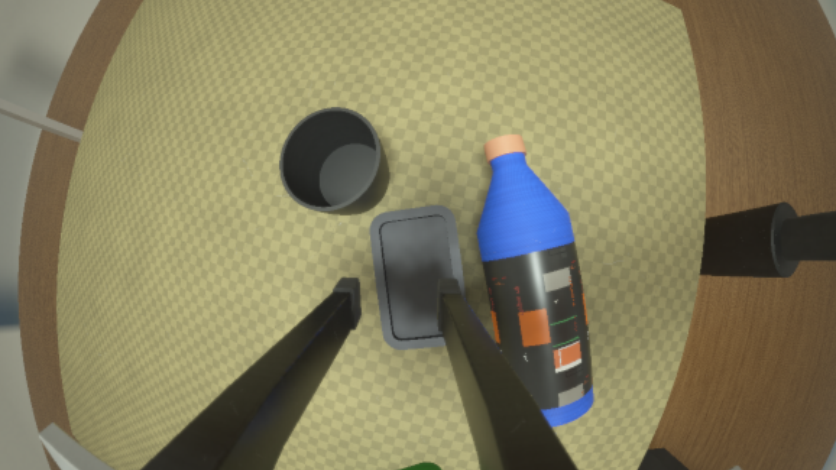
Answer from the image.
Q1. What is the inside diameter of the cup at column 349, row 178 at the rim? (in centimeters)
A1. 6.9

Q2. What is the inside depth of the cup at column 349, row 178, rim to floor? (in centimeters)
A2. 5.9

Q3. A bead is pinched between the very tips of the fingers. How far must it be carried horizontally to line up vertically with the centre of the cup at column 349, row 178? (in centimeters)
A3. 10.3

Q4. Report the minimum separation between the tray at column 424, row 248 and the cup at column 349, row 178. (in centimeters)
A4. 0.9

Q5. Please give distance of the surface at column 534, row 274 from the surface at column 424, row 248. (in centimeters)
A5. 9.5

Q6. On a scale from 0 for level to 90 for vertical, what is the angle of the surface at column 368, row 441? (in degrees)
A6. 0

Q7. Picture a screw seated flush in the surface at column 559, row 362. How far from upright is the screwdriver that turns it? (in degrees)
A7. 1

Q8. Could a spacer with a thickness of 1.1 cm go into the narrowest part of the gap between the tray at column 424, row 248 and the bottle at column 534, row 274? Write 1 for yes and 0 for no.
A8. 1

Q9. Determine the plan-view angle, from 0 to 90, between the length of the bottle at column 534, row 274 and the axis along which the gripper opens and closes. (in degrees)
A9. 79

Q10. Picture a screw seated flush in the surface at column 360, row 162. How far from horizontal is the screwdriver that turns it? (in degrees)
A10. 90

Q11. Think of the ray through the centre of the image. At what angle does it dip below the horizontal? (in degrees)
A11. 83

